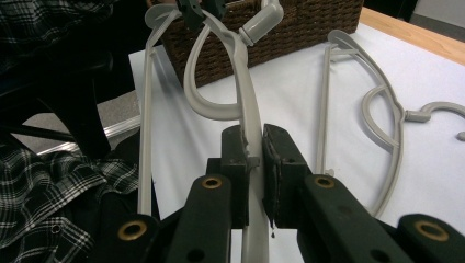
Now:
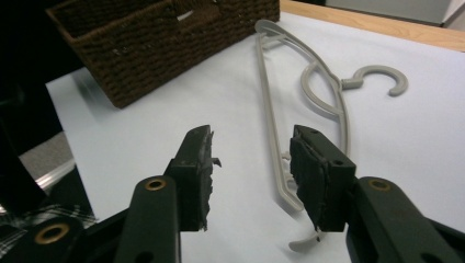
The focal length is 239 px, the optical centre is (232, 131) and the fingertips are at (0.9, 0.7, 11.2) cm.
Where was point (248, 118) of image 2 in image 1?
[300, 128]
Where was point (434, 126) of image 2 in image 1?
out of view
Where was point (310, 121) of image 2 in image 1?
[363, 145]
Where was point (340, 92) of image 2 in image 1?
[401, 123]
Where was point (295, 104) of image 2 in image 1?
[350, 125]
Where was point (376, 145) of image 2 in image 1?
[426, 185]
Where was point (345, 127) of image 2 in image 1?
[396, 159]
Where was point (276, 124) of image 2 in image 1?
[327, 140]
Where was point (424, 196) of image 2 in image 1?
out of view
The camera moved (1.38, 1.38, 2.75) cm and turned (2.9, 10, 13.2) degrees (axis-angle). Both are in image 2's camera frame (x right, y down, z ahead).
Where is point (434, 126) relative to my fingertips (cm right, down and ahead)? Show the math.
Match in image 1: out of view, so can't triangulate
Depth by eye ~ 26.1 cm
Right of the camera ~ 22.4 cm
Down from the camera ~ -0.5 cm
Offset = (right, down, depth) - fingertips = (22.4, -0.5, 26.1) - (0.9, 0.7, 11.2) = (21.5, -1.2, 14.9) cm
Between the fingers? no
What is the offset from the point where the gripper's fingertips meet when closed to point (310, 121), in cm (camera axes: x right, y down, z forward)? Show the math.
Match in image 1: (363, 145)
Lens distortion: small, but the parallax is too slight for a reliable depth
Depth by eye ~ 30.1 cm
Right of the camera ~ 10.0 cm
Down from the camera ~ -1.3 cm
Offset = (right, down, depth) - fingertips = (10.0, -1.3, 30.1) - (0.9, 0.7, 11.2) = (9.1, -2.0, 18.9) cm
Between the fingers? no
